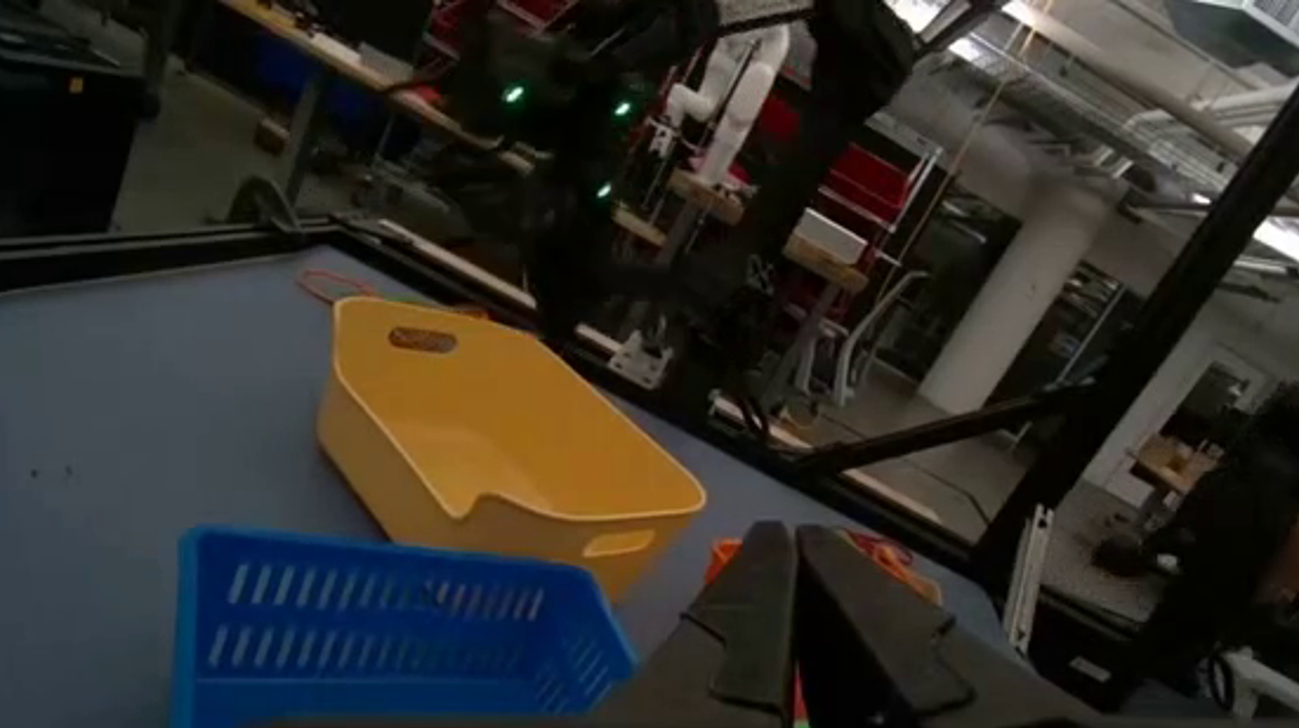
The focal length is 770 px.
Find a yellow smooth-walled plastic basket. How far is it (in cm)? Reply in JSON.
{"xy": [491, 458], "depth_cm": 50.5}
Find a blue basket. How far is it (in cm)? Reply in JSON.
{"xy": [333, 627], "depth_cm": 29.0}
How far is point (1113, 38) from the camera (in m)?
4.007
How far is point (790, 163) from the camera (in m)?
0.696
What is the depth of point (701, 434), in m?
0.762
